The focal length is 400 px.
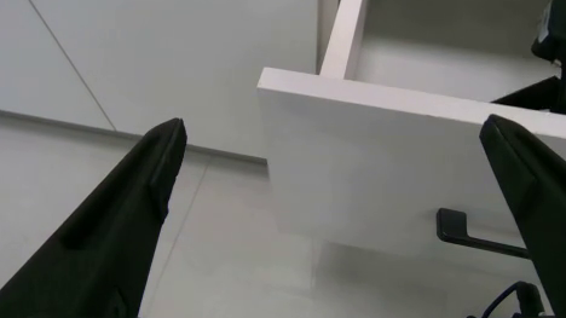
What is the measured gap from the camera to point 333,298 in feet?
2.331

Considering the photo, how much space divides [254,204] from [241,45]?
45.1cm

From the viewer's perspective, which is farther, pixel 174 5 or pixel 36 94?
pixel 36 94

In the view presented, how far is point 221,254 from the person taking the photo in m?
0.780

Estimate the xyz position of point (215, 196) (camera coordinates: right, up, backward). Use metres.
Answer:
(-0.143, -0.081, -0.856)

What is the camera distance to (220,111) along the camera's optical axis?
21.53 inches

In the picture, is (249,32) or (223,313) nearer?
(249,32)

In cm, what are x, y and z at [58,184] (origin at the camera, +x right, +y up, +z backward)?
(-50.3, -5.7, -91.1)

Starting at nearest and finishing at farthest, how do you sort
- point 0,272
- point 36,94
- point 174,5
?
1. point 174,5
2. point 36,94
3. point 0,272

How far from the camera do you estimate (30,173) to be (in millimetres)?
931

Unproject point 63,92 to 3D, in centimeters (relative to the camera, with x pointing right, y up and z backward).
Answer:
(-31.4, 9.5, -57.9)

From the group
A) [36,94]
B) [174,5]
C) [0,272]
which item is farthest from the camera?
[0,272]

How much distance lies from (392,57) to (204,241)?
0.510m

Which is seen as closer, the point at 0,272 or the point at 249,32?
the point at 249,32

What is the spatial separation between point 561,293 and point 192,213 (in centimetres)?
79.3

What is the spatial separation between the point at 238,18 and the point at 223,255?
1.637 feet

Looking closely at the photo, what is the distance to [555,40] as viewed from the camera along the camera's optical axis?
250mm

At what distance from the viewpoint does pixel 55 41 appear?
0.504 metres

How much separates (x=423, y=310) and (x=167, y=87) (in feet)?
1.838

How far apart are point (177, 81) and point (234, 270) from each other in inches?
15.79

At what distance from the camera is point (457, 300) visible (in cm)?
67.6

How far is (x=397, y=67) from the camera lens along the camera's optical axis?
52.0 centimetres

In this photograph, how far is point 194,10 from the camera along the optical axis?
0.425m
